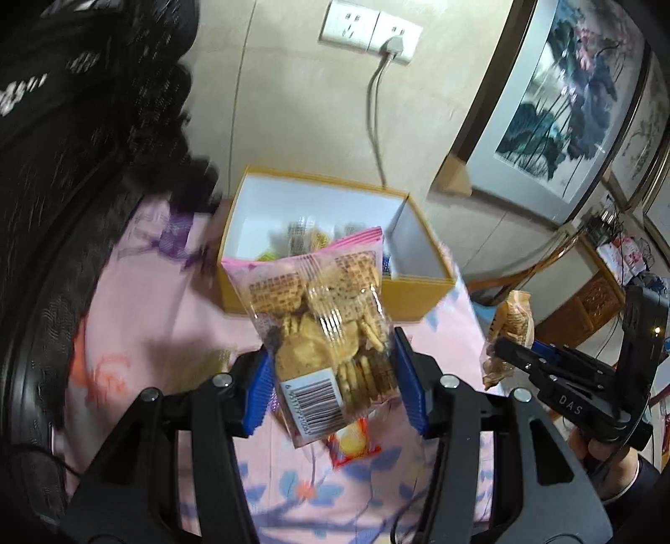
1. Along the viewing direction, how far away is the yellow box at [417, 298]? Give it in cm. Round it.
36
2. Along the viewing direction, how far away is the spot at [496, 205]? Give it in cm. Round it.
65
3. Along the viewing direction, how far away is the spot at [157, 355]? Give it in cm. Round it.
28
4. Along the viewing direction, how far away is the spot at [323, 255]? Give it in cm. Round it.
12
5. Along the viewing direction, how far away is the spot at [278, 373]? Give it in cm. Round it.
10
